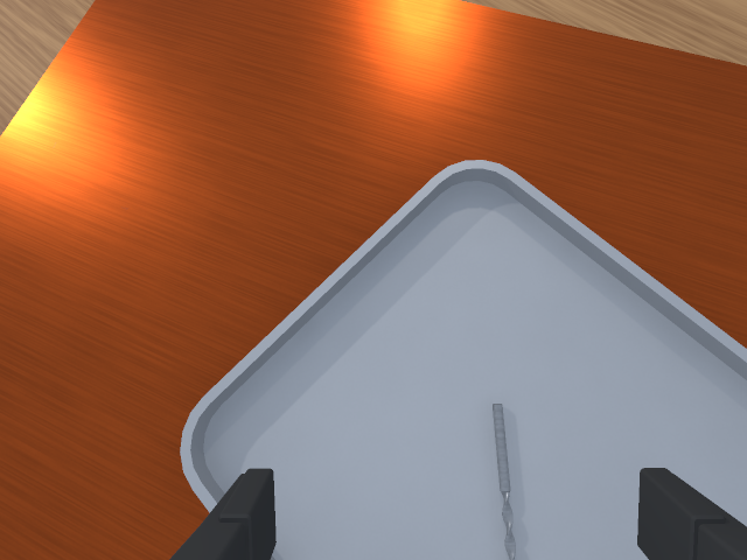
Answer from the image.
<question>What is the lateral distance, with direction, from the gripper tips to the drill bit (cm)?</question>
<answer>About 2.0 cm right.</answer>
<question>Along the approach direction, how far must the gripper still advance to reach the drill bit (cm)?</question>
<answer>3.1 cm along the approach axis.</answer>
<question>What move do the gripper fingers need, in their own frame, to reach the tray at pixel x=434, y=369 (cm)?</question>
<answer>Approximately 0.0 cm left, 2.1 cm up and 4.9 cm forward.</answer>
<question>Does reaching the spot at pixel x=46, y=242 mean moving the hand left or right?</question>
<answer>Left for the spot at pixel x=46, y=242.</answer>
<question>how far till the fingertips are even with the spot at pixel x=714, y=436
Use cm.</question>
<answer>Estimated 3.4 cm.</answer>
